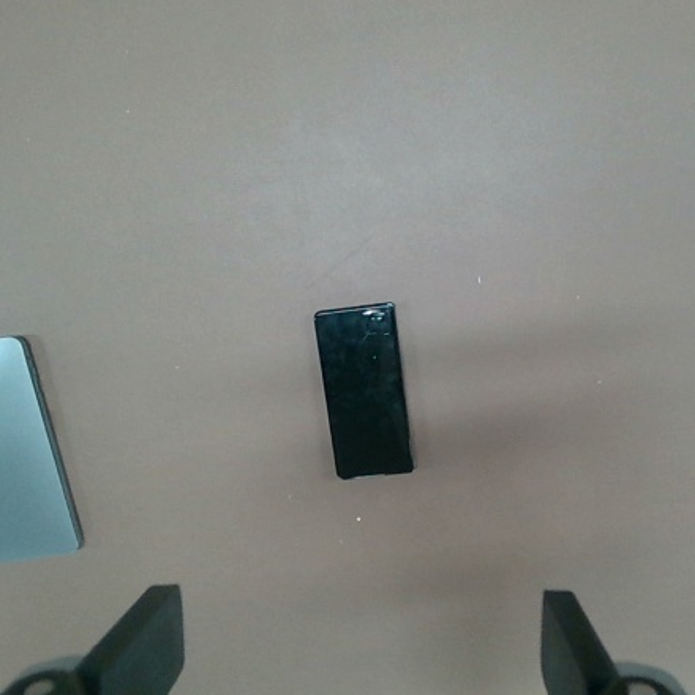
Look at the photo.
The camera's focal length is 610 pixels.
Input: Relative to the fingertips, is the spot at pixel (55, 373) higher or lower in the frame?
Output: higher
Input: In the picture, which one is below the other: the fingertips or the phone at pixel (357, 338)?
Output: the fingertips
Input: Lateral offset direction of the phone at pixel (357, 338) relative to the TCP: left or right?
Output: left
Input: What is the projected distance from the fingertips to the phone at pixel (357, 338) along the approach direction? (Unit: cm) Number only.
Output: 39.2
